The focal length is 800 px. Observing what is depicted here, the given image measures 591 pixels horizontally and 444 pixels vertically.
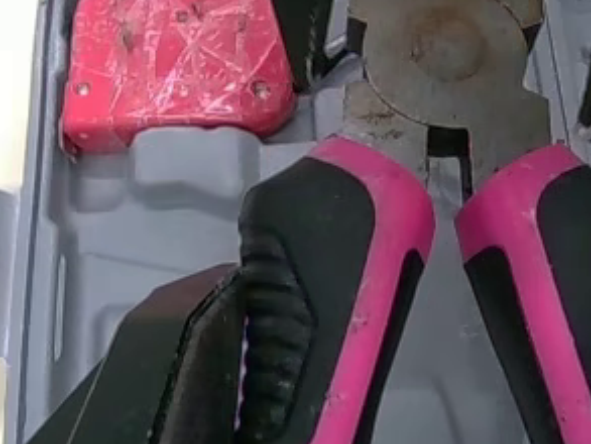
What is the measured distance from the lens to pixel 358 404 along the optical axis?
8.5 centimetres

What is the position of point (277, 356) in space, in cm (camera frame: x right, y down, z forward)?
(-0.2, 1.5, 8.6)

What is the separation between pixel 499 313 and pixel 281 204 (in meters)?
0.030

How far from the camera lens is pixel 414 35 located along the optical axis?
0.345ft

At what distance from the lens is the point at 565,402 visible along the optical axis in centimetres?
7.6

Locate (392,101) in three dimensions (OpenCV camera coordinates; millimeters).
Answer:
(13, -15, 101)

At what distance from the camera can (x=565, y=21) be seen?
0.197m

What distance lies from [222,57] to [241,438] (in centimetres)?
13.6

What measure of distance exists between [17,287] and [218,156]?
0.186 ft

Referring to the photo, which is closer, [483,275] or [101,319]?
[483,275]

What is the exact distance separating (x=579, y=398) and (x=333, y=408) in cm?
2.5

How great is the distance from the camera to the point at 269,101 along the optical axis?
0.199m

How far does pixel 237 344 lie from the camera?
86mm

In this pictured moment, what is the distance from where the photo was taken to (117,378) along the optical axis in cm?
6.9

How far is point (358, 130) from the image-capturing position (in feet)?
0.326

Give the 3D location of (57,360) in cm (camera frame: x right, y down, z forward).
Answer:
(-5.6, 3.3, 19.3)

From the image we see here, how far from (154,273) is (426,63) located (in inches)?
4.44

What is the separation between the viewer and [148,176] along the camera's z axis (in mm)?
201

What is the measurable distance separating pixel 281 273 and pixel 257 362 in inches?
0.44

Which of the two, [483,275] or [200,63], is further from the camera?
[200,63]

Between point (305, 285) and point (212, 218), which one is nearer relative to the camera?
point (305, 285)
